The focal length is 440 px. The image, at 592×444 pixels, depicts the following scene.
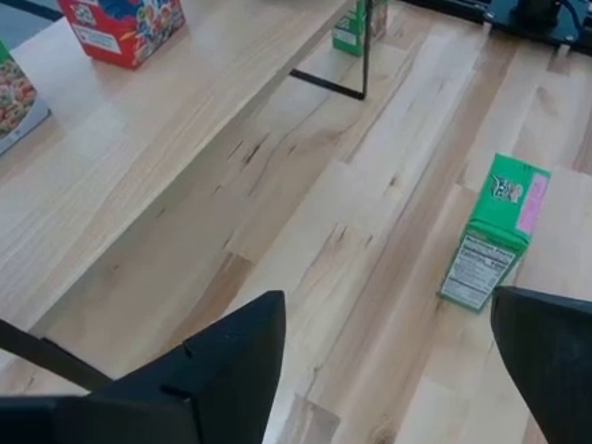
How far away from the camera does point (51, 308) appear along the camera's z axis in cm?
24.2

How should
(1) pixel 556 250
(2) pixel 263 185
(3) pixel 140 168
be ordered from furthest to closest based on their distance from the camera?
(2) pixel 263 185
(1) pixel 556 250
(3) pixel 140 168

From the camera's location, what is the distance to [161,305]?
0.400 metres

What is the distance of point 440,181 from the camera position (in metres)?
0.454

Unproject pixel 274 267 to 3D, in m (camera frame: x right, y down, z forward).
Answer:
(-0.019, 0.043, 0.413)

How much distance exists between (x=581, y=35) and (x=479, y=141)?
241 millimetres

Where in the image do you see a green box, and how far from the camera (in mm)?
[494, 232], 276 mm

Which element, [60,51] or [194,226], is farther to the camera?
[194,226]

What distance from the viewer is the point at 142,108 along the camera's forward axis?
323 millimetres

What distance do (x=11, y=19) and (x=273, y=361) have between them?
2727 millimetres

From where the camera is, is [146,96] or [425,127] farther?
[425,127]

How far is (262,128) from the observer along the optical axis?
51.5cm

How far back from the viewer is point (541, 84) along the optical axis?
52.7 cm

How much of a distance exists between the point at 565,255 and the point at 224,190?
348mm

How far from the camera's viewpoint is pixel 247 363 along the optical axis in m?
0.079

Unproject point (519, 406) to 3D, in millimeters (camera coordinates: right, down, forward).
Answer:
(177, 147, 322)

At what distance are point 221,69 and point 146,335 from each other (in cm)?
22.8

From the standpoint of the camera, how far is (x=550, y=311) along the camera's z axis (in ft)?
0.252
